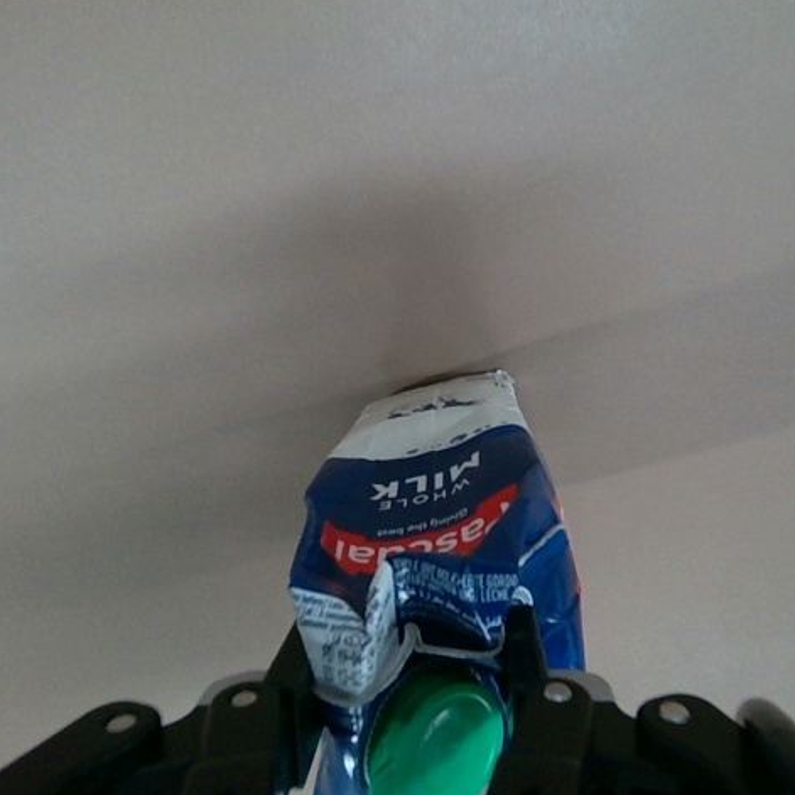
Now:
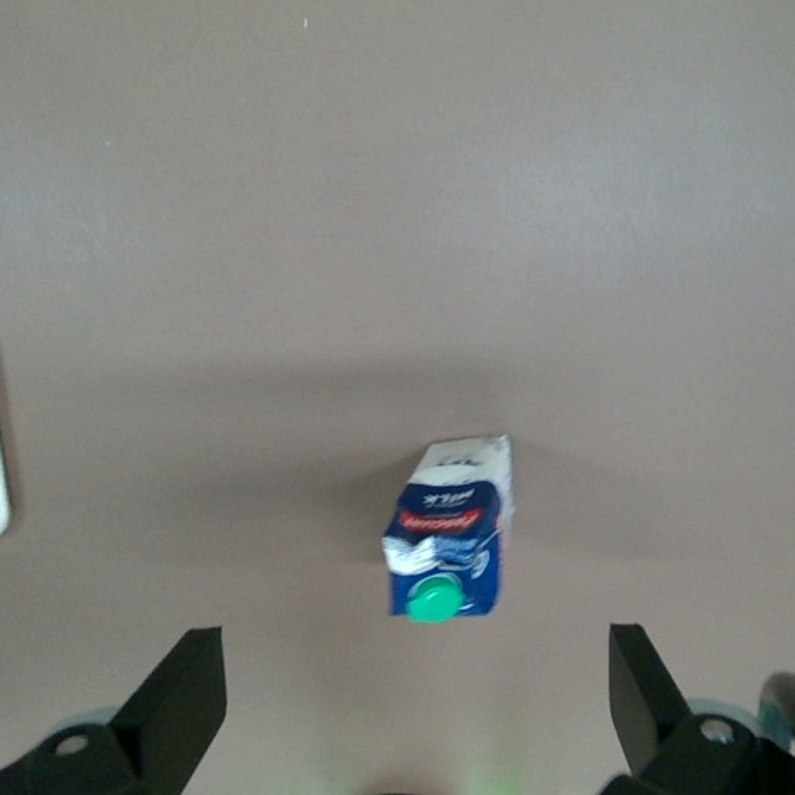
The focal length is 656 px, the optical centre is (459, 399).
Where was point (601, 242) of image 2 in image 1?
out of view
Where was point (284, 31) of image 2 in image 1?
out of view
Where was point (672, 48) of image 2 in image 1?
out of view
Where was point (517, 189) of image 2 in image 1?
out of view
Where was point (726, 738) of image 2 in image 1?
on the gripper
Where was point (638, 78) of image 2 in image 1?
out of view
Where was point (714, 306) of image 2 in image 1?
out of view
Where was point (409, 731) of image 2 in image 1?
out of view
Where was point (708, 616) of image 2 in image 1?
out of view
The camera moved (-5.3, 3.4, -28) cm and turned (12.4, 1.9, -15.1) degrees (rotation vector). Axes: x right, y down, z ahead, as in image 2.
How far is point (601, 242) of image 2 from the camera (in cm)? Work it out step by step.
In image 1: out of view, so can't triangulate
Depth ≈ 55.5 cm
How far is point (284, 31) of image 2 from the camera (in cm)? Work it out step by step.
In image 1: out of view, so can't triangulate
Depth ≈ 53.9 cm
